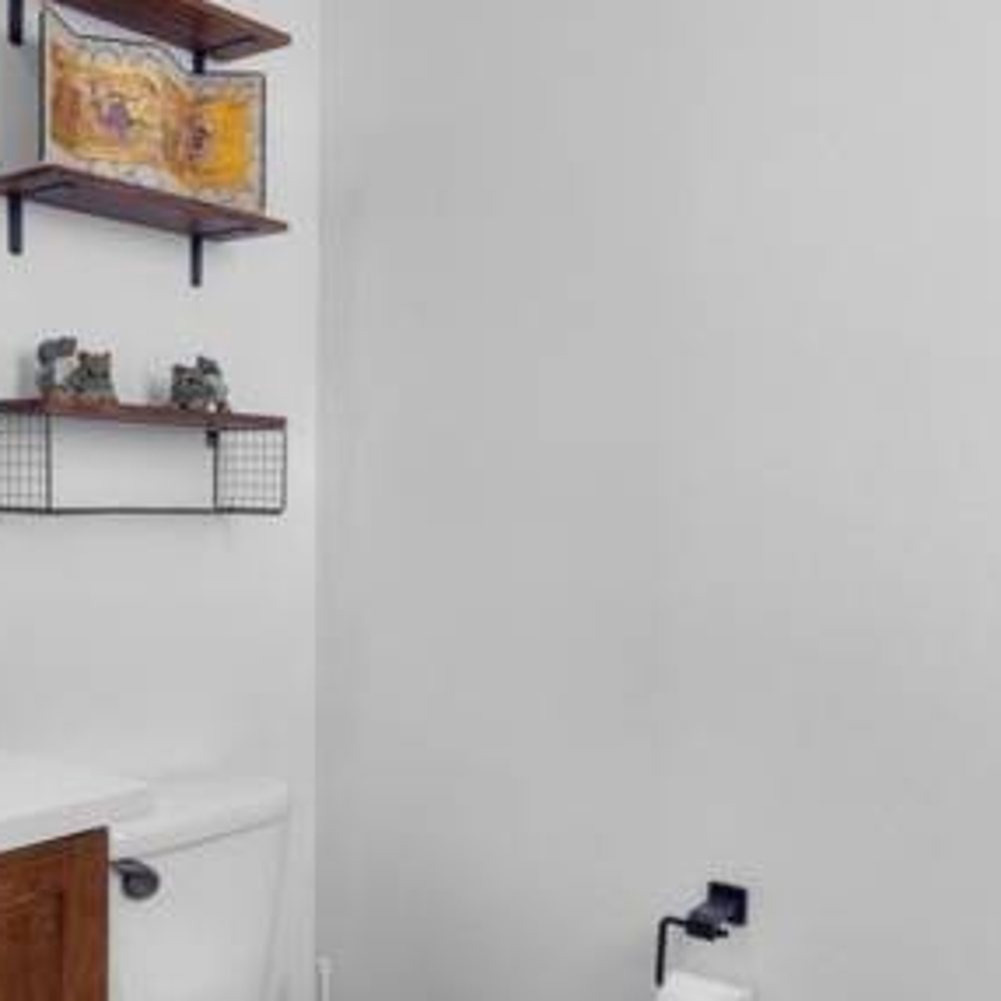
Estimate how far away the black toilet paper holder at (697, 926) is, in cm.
200.6
